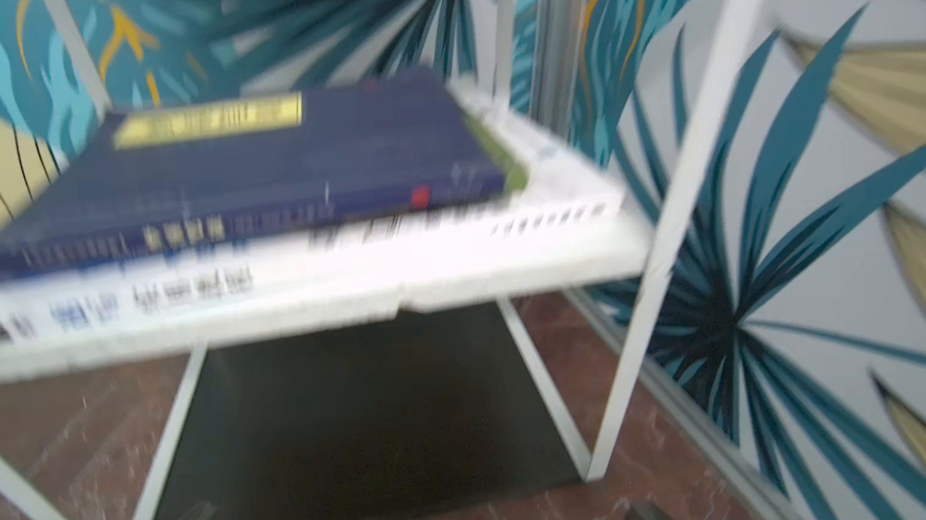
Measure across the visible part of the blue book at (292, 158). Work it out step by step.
Actual span ≈ 18.1 cm
Opposite edges: (34, 201), (469, 129)
Span in the image = √((469 - 34)² + (201 - 129)²) = 441 px
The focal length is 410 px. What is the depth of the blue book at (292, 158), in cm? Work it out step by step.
Distance from the camera = focal length × actual span / span in the image = 410 × 18.1 / 441 = 16.8 cm
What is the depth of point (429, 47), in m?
0.43
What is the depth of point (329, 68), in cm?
41.5
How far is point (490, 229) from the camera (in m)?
0.17
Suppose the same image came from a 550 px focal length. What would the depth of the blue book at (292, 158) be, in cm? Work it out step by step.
Distance from the camera = focal length × actual span / span in the image = 550 × 18.1 / 441 = 22.6 cm
